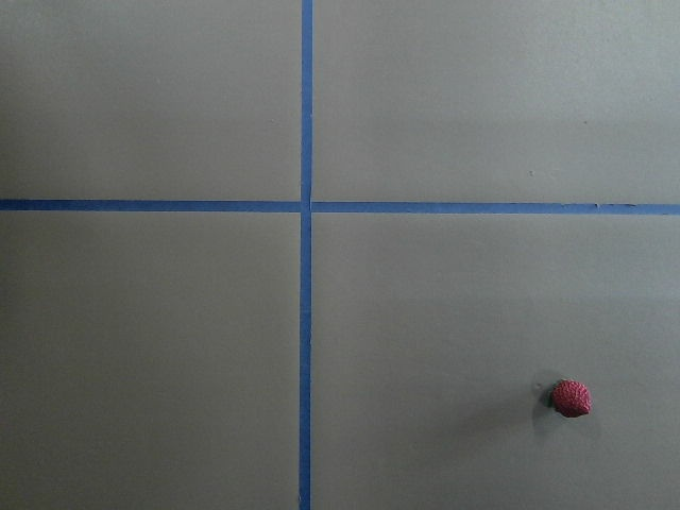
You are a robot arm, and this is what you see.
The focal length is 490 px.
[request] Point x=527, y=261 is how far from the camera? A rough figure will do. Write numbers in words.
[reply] forty-five centimetres
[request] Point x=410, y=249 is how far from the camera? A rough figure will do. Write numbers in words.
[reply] forty-four centimetres
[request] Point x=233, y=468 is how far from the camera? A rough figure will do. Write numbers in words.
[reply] forty-two centimetres
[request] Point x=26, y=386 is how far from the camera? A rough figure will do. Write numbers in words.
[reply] forty-two centimetres
